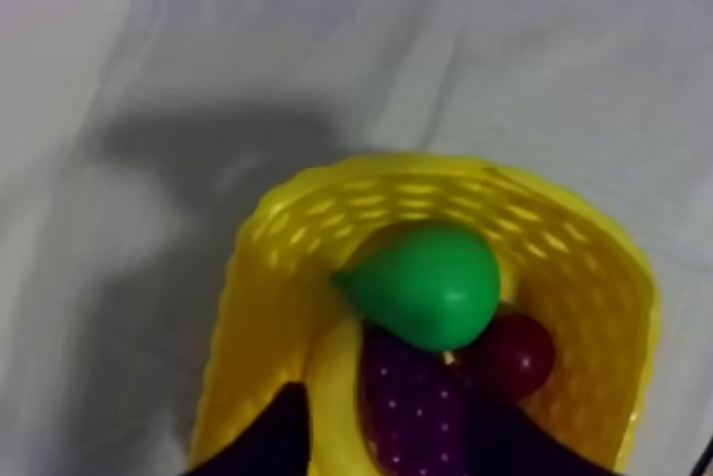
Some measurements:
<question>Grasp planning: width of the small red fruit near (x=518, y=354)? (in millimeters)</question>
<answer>47 mm.</answer>
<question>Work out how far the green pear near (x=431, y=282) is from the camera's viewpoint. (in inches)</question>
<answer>10 in.</answer>
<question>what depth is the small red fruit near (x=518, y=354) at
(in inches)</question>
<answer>11 in.</answer>
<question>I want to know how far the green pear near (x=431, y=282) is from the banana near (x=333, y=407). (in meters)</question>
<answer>0.09 m.</answer>
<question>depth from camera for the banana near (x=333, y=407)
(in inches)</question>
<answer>11 in.</answer>
